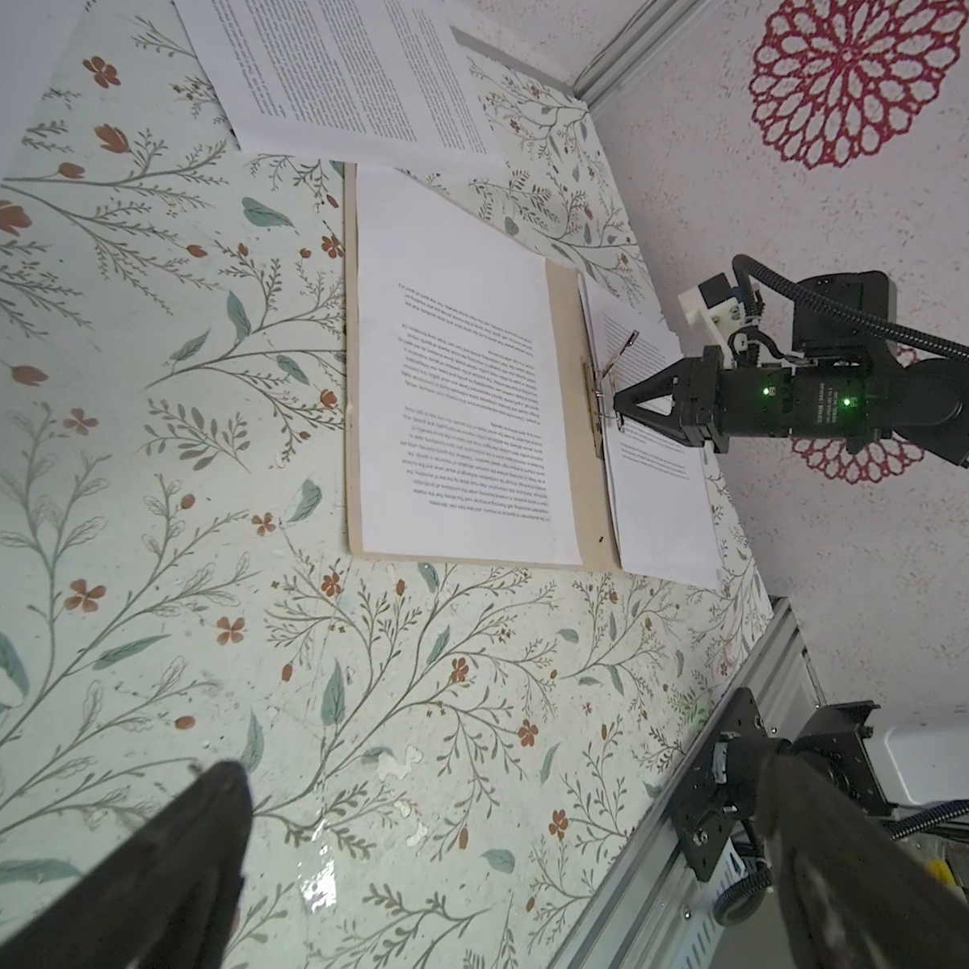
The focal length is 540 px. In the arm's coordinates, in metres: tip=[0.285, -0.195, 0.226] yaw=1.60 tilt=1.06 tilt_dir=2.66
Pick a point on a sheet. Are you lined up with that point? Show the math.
Sheet: pixel (466, 479)
Where the gripper would land if lowered vertically: (183, 754)
Offset right in the image ≈ 0.153 m
Offset up in the image ≈ 0.170 m
Image right, in the arm's axes = (cos(yaw), sin(yaw)) = (cos(1.60), sin(1.60)) = (-0.029, 1.000)
Image up, in the arm's axes = (-sin(yaw), cos(yaw)) = (-1.000, -0.029)
Move = offset right × image right + offset up × image up = 0.153 × (-0.029, 1.000) + 0.170 × (-1.000, -0.029) = (-0.174, 0.148) m
New position = tip + move = (0.285, -0.195) + (-0.174, 0.148) = (0.111, -0.047) m
Length of the move = √((-0.174)² + 0.148²) = 0.228 m
Lined up (within 0.02 m)? 0.228 ≥ 0.02, so no
